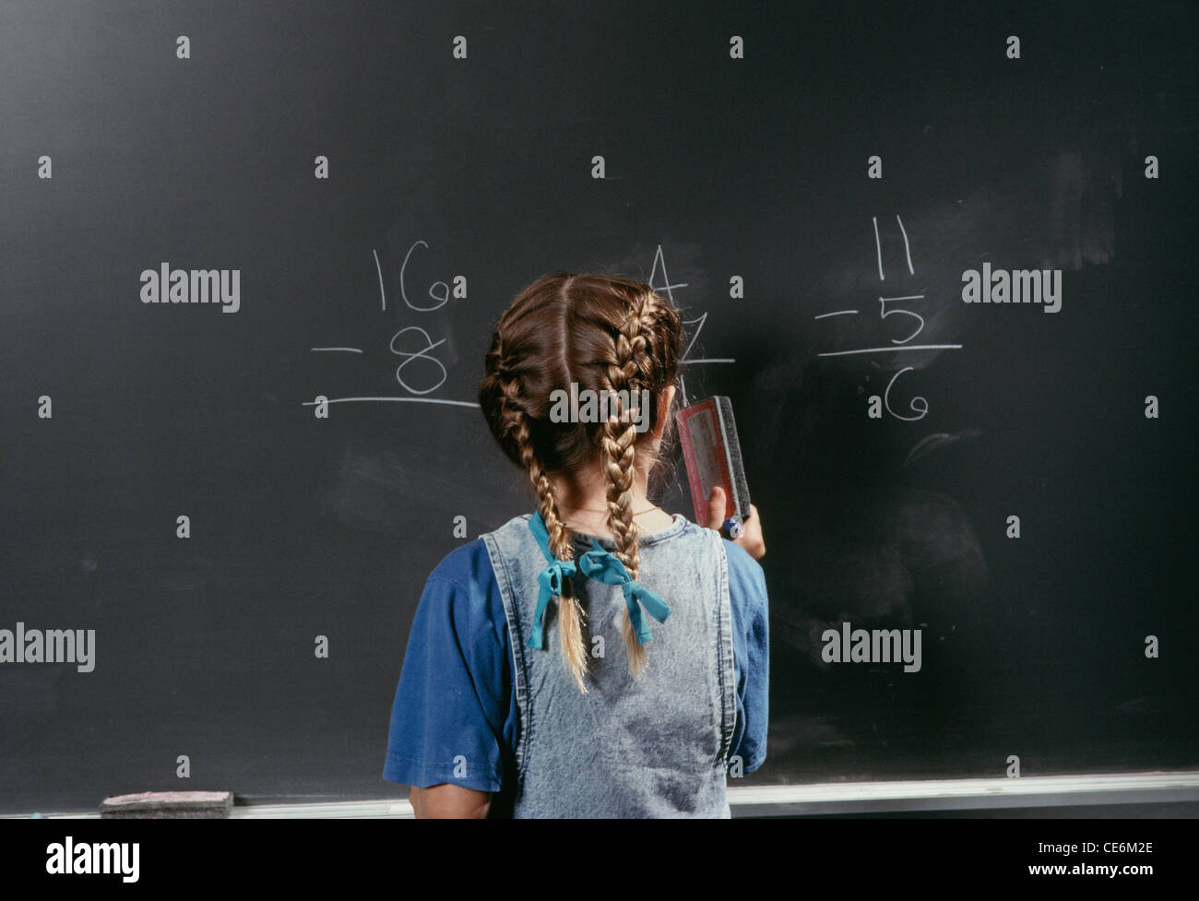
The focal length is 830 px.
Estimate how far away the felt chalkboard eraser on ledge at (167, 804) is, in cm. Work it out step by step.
Edge pixels: (100, 805), (233, 804)
Physical size ≈ 19.6 cm
Size in pixels = √((233 - 100)² + (805 - 804)²) = 133 px
Depth = focal length × physical size / size in pixels = 830 × 19.6 / 133 = 122.3 cm
